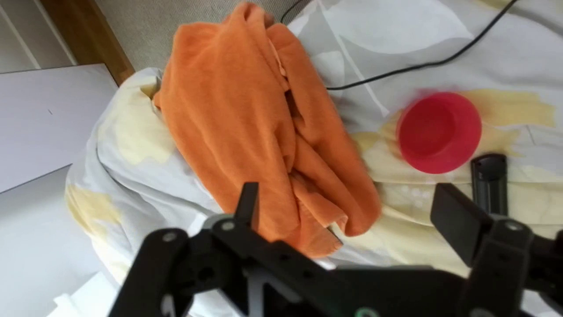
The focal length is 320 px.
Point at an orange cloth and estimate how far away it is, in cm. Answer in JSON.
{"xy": [243, 101], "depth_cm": 48.7}
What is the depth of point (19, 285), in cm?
93.6
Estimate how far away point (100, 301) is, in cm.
101.3
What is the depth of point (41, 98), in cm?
111.3
